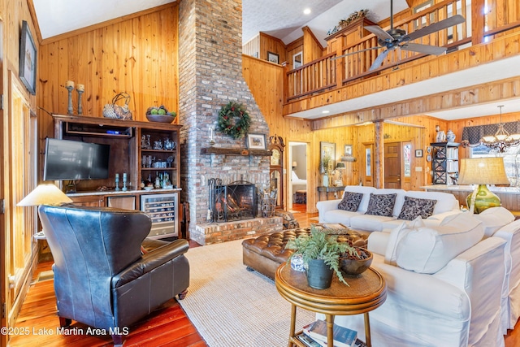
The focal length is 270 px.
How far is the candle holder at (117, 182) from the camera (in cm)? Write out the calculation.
Opposite edges: (117, 173), (117, 191)
Real size ≈ 29.9 cm
Apparent size = 191 - 173 = 18 px
Distance from the camera = focal length · real size / apparent size = 270 · 29.9 / 18 = 448.5 cm
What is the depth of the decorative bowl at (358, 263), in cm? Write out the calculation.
Opposite edges: (339, 261), (372, 261)
Real size ≈ 18.2 cm
Apparent size = 372 - 339 = 33 px
Distance from the camera = focal length · real size / apparent size = 270 · 18.2 / 33 = 148.9 cm
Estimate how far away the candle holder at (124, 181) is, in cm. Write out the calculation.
Opposite edges: (124, 172), (124, 191)
Real size ≈ 31.4 cm
Apparent size = 191 - 172 = 19 px
Distance from the camera = focal length · real size / apparent size = 270 · 31.4 / 19 = 446.2 cm
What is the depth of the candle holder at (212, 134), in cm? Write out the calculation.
Opposite edges: (212, 126), (212, 145)
Real size ≈ 34.1 cm
Apparent size = 145 - 126 = 19 px
Distance from the camera = focal length · real size / apparent size = 270 · 34.1 / 19 = 484.6 cm
